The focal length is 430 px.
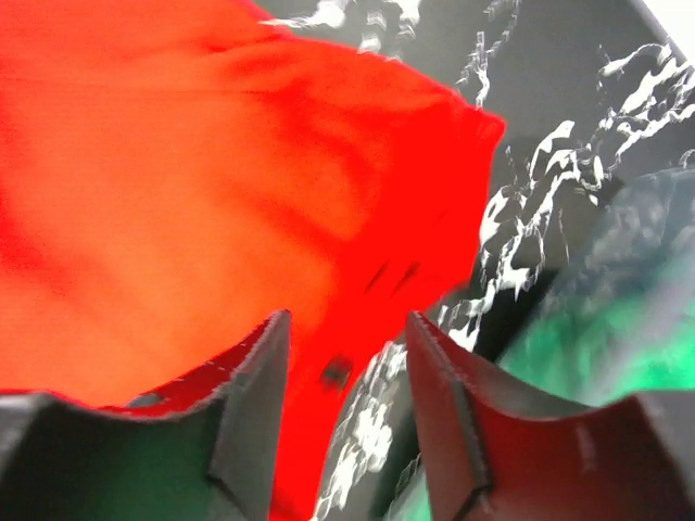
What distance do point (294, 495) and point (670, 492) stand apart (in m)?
0.23

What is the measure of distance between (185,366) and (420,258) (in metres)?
0.13

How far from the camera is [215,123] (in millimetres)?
183

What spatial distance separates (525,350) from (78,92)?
0.24m

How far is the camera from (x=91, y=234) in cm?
18.1

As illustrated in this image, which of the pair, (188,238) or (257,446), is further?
(188,238)

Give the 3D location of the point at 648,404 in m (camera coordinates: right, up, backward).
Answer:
(0.024, -0.011, -0.034)

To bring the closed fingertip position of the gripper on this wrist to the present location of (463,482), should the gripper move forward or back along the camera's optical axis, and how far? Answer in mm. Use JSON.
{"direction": "back", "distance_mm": 73}

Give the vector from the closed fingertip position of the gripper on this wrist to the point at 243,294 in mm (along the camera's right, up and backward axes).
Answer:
(-49, 5, -53)

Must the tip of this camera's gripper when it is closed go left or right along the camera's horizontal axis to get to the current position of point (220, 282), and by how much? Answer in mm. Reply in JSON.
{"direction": "left", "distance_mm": 59}

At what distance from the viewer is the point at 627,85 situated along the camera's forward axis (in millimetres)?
230

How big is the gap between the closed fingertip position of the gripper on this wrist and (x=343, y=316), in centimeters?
6.9

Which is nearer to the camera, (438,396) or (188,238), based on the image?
(438,396)

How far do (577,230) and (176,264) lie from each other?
0.22 m

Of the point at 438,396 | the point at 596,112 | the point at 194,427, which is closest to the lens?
the point at 194,427

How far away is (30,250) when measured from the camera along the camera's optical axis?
17.7cm

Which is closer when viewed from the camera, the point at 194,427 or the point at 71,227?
the point at 194,427

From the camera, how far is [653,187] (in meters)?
0.22

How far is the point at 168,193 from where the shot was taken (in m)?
0.18

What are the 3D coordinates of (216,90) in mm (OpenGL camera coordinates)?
(-58, 74, -180)

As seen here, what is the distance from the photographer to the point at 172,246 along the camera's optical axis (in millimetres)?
190

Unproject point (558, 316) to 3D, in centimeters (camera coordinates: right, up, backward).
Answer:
(10.8, -2.7, -22.1)

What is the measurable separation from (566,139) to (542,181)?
0.03 meters

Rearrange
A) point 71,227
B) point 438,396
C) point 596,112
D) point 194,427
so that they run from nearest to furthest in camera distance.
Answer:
point 194,427 < point 438,396 < point 71,227 < point 596,112

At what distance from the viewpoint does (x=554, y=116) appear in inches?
8.81

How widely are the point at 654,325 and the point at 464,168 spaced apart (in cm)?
10.8

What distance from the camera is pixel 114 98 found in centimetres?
17.3
